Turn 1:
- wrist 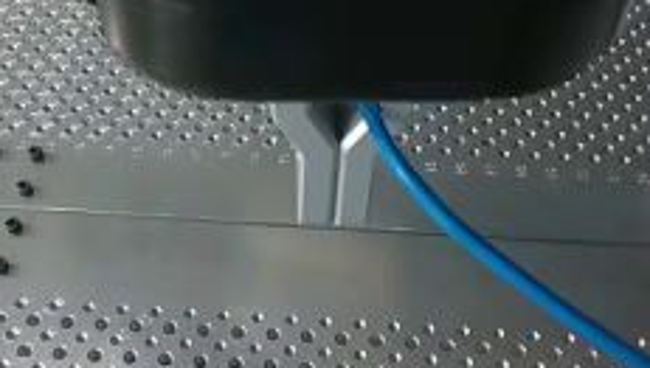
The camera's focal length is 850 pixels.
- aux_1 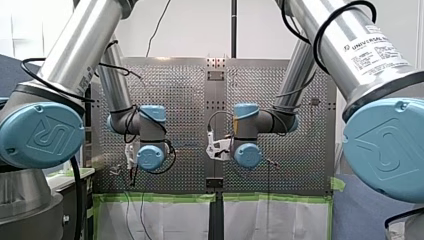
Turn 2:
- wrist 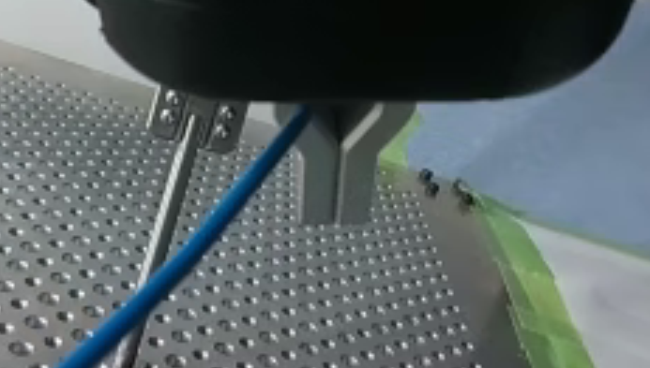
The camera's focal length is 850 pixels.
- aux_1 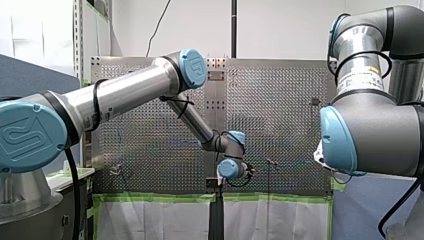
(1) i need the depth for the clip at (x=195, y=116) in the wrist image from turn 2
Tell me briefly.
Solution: It's 11.5 inches away.
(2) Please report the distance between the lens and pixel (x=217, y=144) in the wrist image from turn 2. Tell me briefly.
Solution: The depth is 11.7 inches.
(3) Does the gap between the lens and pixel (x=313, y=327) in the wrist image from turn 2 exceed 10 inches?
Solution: yep
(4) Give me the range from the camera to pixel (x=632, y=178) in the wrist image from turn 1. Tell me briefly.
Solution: It's 23.1 inches away.
